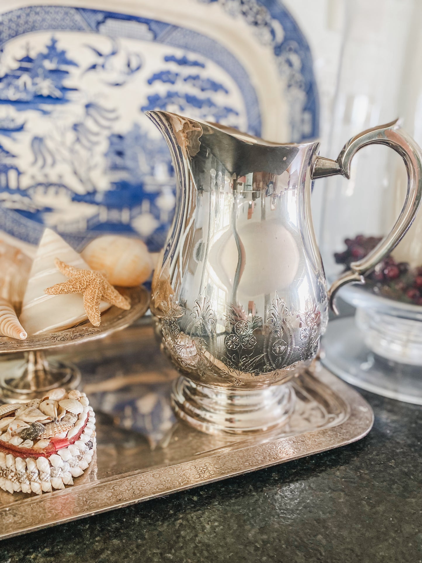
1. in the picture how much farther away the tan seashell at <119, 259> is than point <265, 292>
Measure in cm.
about 8.8 cm
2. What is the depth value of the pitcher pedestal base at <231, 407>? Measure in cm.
about 44.4 cm
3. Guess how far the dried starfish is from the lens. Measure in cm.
about 43.3 cm
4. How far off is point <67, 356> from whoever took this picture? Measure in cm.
about 52.7 cm
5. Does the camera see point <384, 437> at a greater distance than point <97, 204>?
no
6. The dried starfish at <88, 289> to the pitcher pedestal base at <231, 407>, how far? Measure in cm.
about 12.5 cm
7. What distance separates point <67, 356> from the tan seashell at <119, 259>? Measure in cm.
about 9.9 cm
